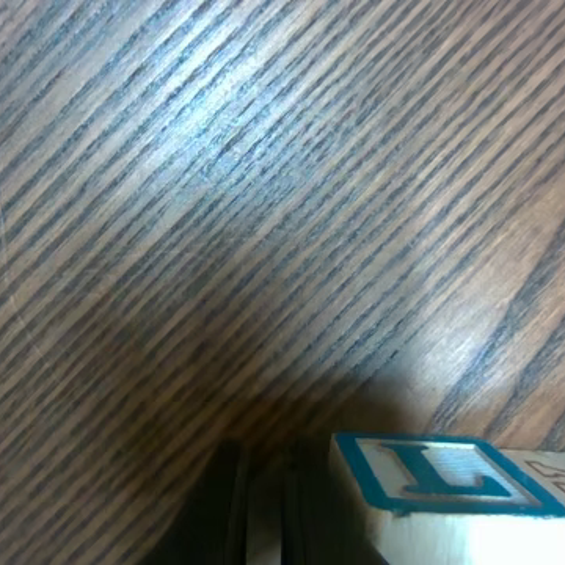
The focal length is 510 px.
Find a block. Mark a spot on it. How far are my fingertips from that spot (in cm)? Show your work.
Where the fingertips would meet: at (251, 463), depth ≈ 9.5 cm
Block: at (452, 509), depth ≈ 6.9 cm
Ahead = object depth - fingertip depth = 6.9 - 9.5 = -2.6 cm
Right of the fingertips ≈ 2.7 cm
Down from the fingertips ≈ -0.3 cm
Straight-line distance = √(ahead² + right² + down²) = √((-2.6)² + 2.7² + (-0.3)²) = 3.8 cm
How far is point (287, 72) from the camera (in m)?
0.092
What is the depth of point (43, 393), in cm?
9.5
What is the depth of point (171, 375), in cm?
9.6
